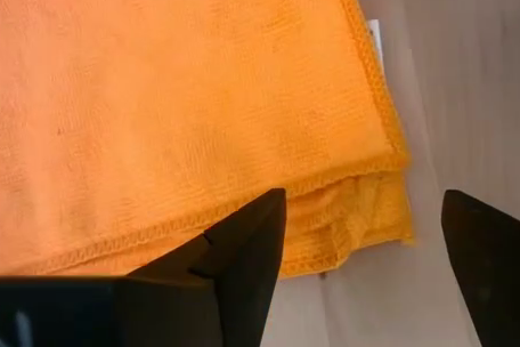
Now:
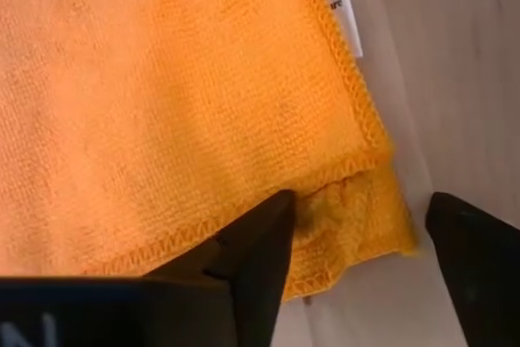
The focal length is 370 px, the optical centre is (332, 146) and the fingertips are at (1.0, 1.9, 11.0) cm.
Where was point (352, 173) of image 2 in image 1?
[375, 171]
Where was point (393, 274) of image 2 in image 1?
[395, 258]
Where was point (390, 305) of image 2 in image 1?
[390, 284]
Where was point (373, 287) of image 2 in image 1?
[377, 268]
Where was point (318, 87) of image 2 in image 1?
[349, 99]
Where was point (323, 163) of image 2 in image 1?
[345, 162]
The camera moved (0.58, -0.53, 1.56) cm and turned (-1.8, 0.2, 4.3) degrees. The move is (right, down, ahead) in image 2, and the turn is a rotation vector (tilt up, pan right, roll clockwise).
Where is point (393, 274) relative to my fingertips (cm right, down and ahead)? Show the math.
In image 1: (395, 258)
Lens distortion: small
Without the rotation = (395, 258) rotated by (1.8, -0.2, -4.3) degrees = (401, 240)
Disparity in y = 240 - 274 = -34 px
Pixels from centre = 240 - 146 = 94 px
Depth = (focal length * move down - pixels from centre * move ahead) / disparity = (370 * (-0.53) - 94 * 1.56) / (-34) = (-196.1 - 146.64) / (-34) = -342.74 / (-34) = 10.1 cm
Right of the camera = (x - centre x) * depth / focal length = (393 - 332) * 10.1 / 370 = 1.7 cm
Down from the camera = (y - centre y) * depth / focal length = (274 - 146) * 10.1 / 370 = 3.5 cm
From the fingertips = (right, down, depth) - fingertips = (1.7, 3.5, 10.1) - (1.0, 1.9, 11.0) = (0.7, 1.6, -0.9) cm
Would closing now pinch that exact spot? maybe
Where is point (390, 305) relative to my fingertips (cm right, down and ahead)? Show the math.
In image 1: (390, 284)
Lens distortion: small
Without the rotation = (390, 284) rotated by (1.8, -0.2, -4.3) degrees = (398, 266)
Disparity in y = 266 - 305 = -39 px
Pixels from centre = 266 - 146 = 120 px
Depth = (focal length * move down - pixels from centre * move ahead) / disparity = (370 * (-0.53) - 120 * 1.56) / (-39) = (-196.1 - 187.2) / (-39) = -383.3 / (-39) = 9.8 cm
Right of the camera = (x - centre x) * depth / focal length = (390 - 332) * 9.8 / 370 = 1.5 cm
Down from the camera = (y - centre y) * depth / focal length = (305 - 146) * 9.8 / 370 = 4.2 cm
From the fingertips = (right, down, depth) - fingertips = (1.5, 4.2, 9.8) - (1.0, 1.9, 11.0) = (0.5, 2.3, -1.2) cm
Would closing now pinch that exact spot? maybe
